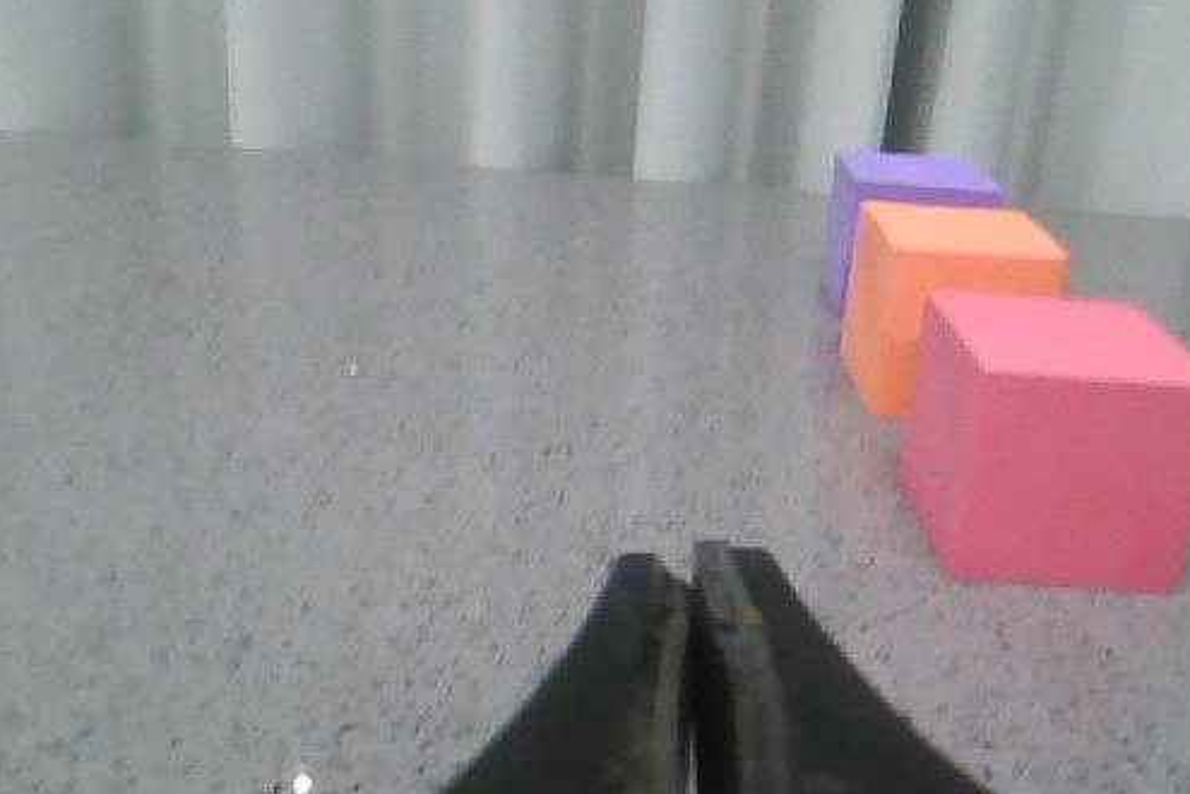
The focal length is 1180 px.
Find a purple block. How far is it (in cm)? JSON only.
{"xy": [929, 179], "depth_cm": 48.6}
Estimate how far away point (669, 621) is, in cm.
10.6
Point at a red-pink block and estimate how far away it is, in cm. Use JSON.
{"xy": [1061, 431], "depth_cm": 29.0}
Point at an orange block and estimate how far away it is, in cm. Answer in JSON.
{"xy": [917, 251], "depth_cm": 37.7}
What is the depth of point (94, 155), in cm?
64.1
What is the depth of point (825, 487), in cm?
34.8
